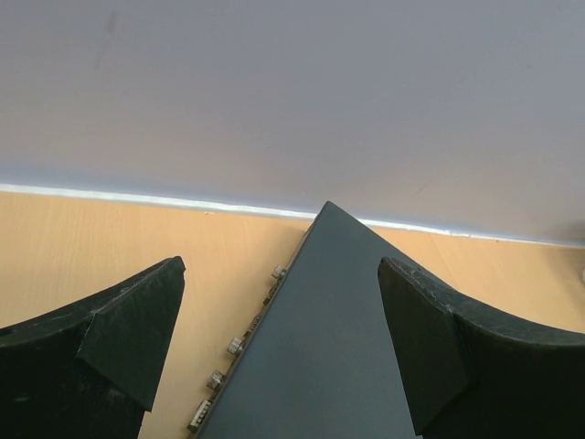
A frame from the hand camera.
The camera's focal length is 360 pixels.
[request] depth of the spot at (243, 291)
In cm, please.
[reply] about 26.7 cm
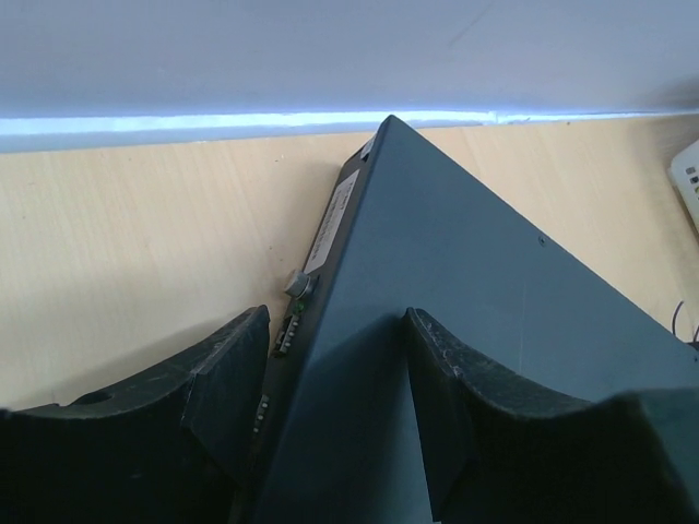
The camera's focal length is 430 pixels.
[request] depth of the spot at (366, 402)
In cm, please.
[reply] about 13.7 cm
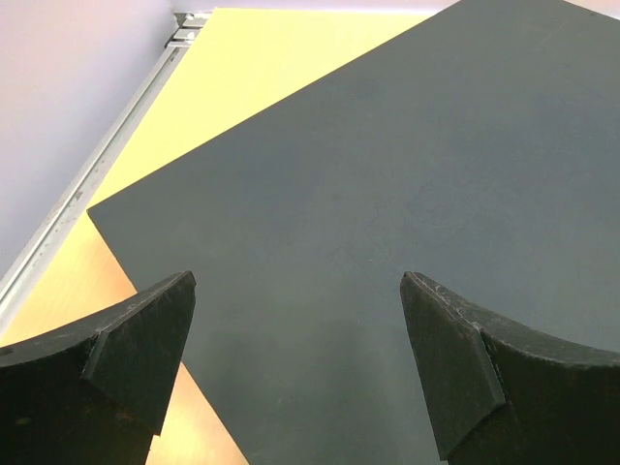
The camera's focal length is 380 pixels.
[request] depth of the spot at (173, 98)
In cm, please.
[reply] about 36.4 cm
